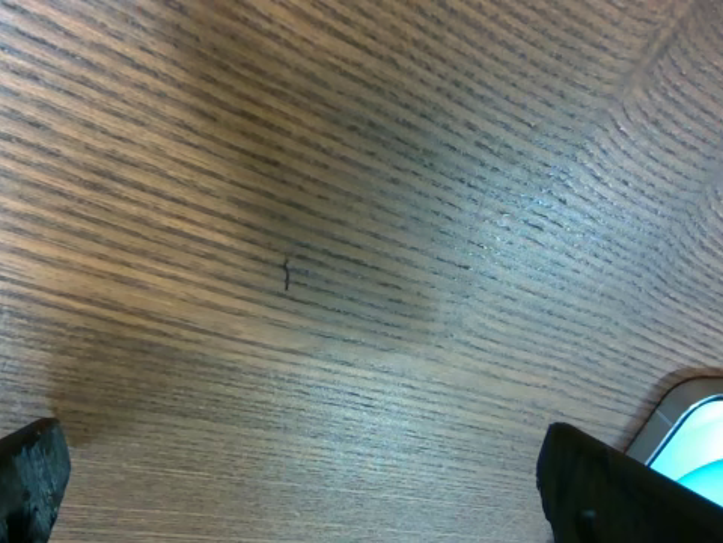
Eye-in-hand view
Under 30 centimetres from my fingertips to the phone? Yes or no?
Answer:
yes
